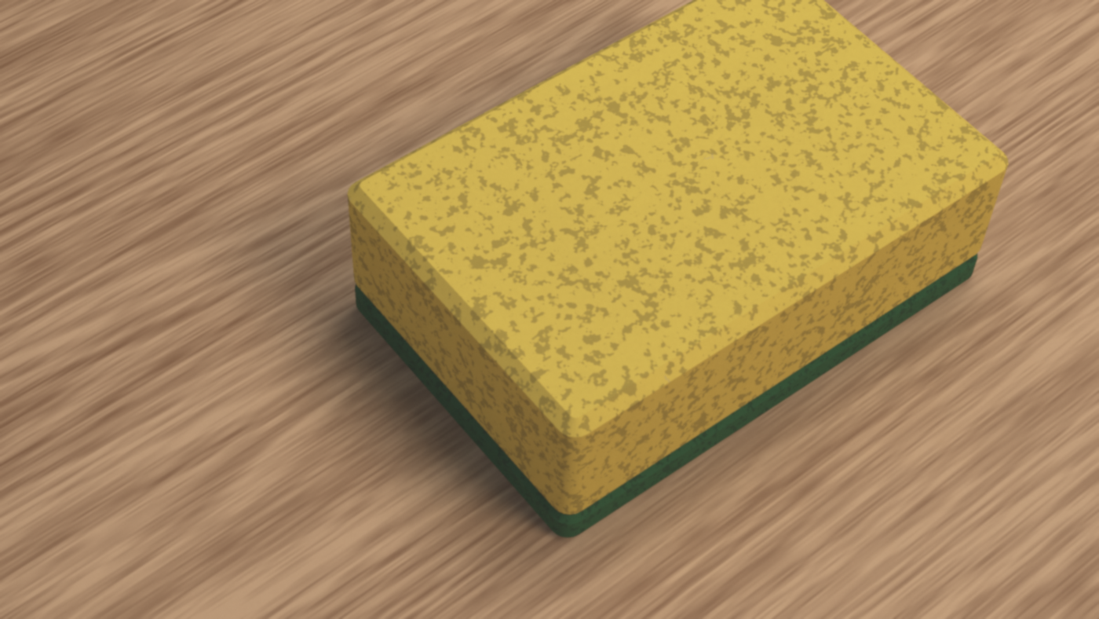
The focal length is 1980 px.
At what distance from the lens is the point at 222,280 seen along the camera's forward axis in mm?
336

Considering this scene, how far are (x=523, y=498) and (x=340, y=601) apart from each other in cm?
3.3

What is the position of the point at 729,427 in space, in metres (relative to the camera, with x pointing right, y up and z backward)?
(0.029, -0.019, -0.317)

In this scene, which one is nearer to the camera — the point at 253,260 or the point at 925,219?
the point at 925,219

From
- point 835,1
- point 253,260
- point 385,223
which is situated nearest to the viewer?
point 385,223

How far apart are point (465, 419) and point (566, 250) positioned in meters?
0.033

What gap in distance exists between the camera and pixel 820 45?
331mm

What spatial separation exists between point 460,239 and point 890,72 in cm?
8.0

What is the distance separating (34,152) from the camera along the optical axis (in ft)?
1.157

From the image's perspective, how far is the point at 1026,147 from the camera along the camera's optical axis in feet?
1.183

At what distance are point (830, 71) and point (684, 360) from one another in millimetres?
65

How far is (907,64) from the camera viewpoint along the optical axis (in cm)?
37.3

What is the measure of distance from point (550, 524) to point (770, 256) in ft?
0.176

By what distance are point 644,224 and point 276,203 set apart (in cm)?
7.5

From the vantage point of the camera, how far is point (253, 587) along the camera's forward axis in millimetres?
301

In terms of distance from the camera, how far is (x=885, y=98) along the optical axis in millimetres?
324

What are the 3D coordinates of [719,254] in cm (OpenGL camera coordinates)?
(2.6, 0.8, -30.3)

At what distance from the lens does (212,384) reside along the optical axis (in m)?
0.323

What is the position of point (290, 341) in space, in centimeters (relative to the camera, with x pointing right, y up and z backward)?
(-4.3, -0.5, -32.9)

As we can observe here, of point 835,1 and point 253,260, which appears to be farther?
point 835,1

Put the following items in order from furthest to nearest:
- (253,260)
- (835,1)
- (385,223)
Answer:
(835,1) → (253,260) → (385,223)

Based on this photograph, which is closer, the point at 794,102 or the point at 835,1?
the point at 794,102

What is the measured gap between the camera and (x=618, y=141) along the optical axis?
1.038 ft
